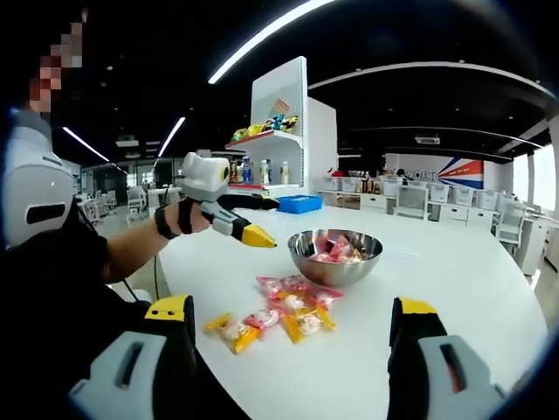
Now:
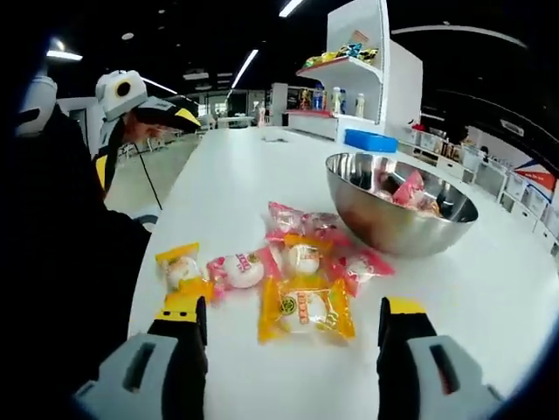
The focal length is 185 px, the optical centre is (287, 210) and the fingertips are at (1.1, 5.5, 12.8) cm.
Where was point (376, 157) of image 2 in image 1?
[314, 230]
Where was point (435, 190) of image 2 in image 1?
[355, 242]
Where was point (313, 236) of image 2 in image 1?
[292, 290]
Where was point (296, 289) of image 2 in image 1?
[300, 315]
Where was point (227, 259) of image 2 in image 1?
[256, 314]
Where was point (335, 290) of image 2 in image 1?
[318, 310]
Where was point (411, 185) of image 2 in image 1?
[340, 244]
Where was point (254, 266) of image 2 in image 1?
[273, 312]
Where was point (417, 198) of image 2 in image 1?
[345, 250]
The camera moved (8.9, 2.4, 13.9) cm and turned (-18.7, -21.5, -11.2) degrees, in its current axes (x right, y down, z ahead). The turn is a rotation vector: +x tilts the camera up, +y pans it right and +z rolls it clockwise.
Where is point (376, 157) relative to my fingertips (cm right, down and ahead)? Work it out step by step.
Same point in image 1: (314, 230)
Lens distortion: too large to triangulate
Depth ≈ 26.2 cm
Right of the camera ≈ 14.2 cm
Down from the camera ≈ -8.6 cm
Offset = (right, down, depth) − fingertips = (14.2, -8.6, 26.2) − (1.1, 5.5, 12.8) = (13.1, -14.1, 13.4) cm
Between the fingers? no
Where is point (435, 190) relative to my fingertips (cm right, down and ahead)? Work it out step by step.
Same point in image 1: (355, 242)
Lens distortion: too large to triangulate
Depth ≈ 20.0 cm
Right of the camera ≈ 21.0 cm
Down from the camera ≈ -2.9 cm
Offset = (right, down, depth) − fingertips = (21.0, -2.9, 20.0) − (1.1, 5.5, 12.8) = (19.9, -8.4, 7.2) cm
Between the fingers? no
